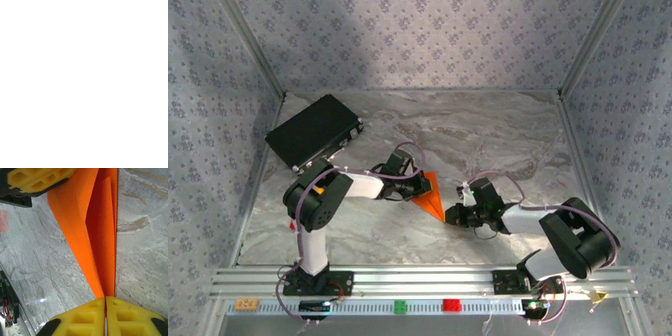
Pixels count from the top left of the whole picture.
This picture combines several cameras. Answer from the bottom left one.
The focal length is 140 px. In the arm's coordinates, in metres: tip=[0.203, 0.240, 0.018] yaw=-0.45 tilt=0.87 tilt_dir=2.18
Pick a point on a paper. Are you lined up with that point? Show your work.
Paper: at (97, 238)
Where the gripper would land, going straight down: (111, 301)
Gap right in the image: about -0.007 m
Gap up in the image: about 0.045 m
Image right, in the arm's axes = (cos(yaw), sin(yaw)) = (cos(-0.45), sin(-0.45)) = (0.900, -0.435)
Image up, in the arm's axes = (-sin(yaw), cos(yaw)) = (0.435, 0.900)
Move = gap right * image right + gap up * image up = -0.007 * (0.900, -0.435) + 0.045 * (0.435, 0.900) = (0.013, 0.044) m
Target = tip + move = (0.203, 0.240) + (0.013, 0.044) = (0.216, 0.284) m
Length of the move = sqrt(0.013^2 + 0.044^2) = 0.046 m
Lined up (within 0.02 m)? 0.046 >= 0.02, so no
